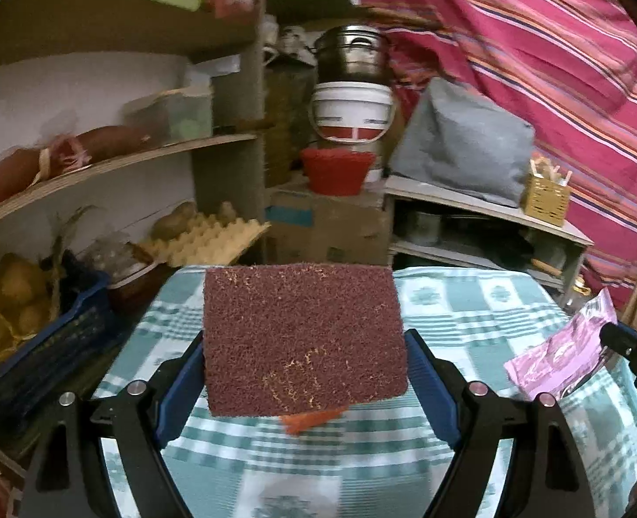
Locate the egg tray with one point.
(x=206, y=243)

